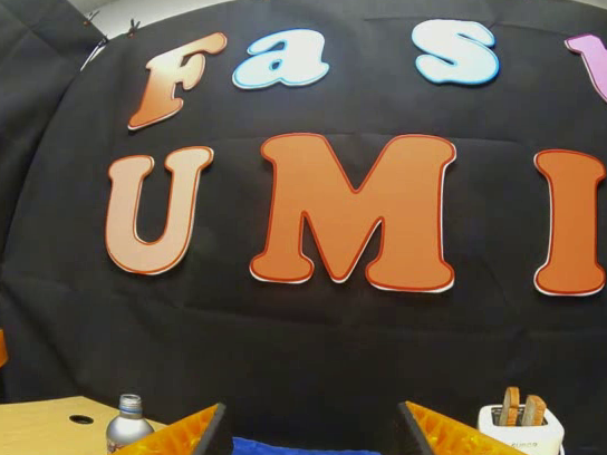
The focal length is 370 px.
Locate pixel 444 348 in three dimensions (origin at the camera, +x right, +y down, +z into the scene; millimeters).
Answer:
(229, 218, 510)

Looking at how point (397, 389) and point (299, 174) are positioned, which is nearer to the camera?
point (397, 389)

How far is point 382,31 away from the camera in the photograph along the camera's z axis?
2.401 feet

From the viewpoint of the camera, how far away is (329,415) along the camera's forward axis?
538 millimetres

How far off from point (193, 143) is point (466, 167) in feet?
1.822

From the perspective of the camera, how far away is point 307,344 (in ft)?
1.863

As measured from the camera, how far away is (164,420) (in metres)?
0.608

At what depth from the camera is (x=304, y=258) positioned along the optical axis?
1.940ft

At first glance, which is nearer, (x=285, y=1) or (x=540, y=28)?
(x=540, y=28)

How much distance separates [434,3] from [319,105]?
1.728ft

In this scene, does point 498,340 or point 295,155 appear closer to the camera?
point 498,340

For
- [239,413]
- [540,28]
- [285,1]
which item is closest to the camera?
[239,413]

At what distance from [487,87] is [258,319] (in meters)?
0.685

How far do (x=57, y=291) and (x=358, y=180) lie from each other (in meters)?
0.770

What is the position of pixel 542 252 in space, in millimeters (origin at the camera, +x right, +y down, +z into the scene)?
(396, 39, 491)

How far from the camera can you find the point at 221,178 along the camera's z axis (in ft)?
2.237

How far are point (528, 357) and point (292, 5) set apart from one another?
43.96 inches

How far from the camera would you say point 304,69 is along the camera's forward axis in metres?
0.736

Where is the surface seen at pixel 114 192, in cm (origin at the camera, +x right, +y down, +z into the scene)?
(-44.7, -10.2, 75.6)

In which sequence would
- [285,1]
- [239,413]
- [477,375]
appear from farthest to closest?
[285,1]
[239,413]
[477,375]

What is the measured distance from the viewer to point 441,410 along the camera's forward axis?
0.493 metres

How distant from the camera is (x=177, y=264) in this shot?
659 millimetres

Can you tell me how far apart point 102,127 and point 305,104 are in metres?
0.574
